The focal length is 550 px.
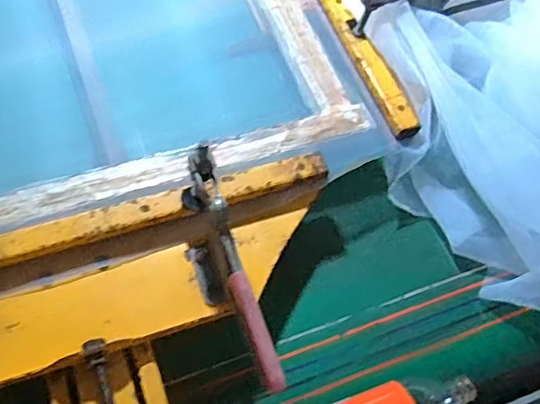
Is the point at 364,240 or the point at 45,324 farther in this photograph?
the point at 364,240

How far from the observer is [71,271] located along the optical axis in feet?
1.829

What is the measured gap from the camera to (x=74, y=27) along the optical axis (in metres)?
0.704

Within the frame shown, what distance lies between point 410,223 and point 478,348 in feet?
0.569

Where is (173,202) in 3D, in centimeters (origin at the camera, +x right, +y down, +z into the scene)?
(-10.4, 0.1, 57.4)

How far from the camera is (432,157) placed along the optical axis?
0.682 metres

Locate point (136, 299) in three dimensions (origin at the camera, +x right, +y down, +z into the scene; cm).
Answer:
(-14.3, 10.4, 56.5)

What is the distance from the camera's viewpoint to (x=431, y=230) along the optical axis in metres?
0.702

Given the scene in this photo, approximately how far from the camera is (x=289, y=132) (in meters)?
0.657

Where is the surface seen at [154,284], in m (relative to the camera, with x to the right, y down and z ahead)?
(-0.125, 0.090, 0.576)

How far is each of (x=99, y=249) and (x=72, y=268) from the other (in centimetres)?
3.4

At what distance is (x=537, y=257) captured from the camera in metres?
0.637

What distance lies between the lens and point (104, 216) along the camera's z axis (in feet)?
1.833

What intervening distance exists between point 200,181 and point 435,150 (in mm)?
307

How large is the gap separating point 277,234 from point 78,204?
0.723 ft

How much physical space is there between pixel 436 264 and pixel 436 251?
1.6cm

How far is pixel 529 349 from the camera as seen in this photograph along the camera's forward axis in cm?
67.4

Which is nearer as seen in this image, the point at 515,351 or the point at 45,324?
the point at 45,324

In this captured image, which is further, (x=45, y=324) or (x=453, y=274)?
(x=453, y=274)

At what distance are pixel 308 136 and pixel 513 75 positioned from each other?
0.246 meters

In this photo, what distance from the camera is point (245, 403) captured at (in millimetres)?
586
